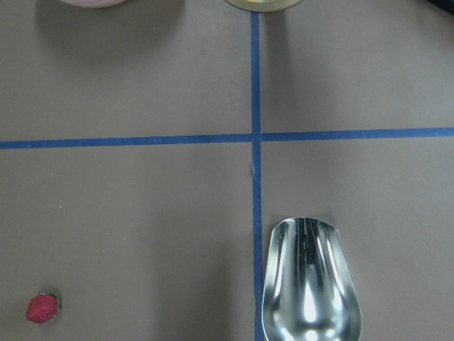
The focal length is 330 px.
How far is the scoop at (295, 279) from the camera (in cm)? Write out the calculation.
True size ≈ 9.1 cm
Endpoints: (264, 279), (352, 279)
Size in the image = 352 - 264 = 88 px
Distance from the camera = focal length × true size / size in the image = 330 × 9.1 / 88 = 34.1 cm
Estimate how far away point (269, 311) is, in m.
0.35
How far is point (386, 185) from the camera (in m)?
0.37
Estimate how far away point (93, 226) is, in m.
0.40
